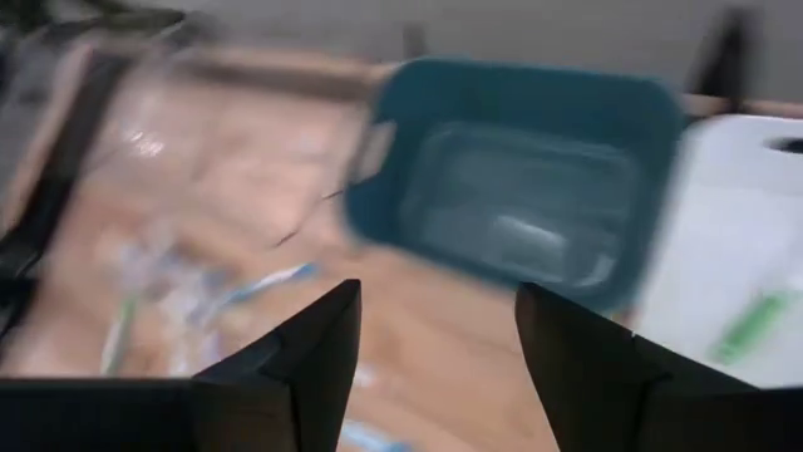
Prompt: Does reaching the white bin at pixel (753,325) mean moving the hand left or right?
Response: Pretty sure it's right.

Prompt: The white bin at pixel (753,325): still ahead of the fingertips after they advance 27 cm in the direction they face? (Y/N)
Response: N

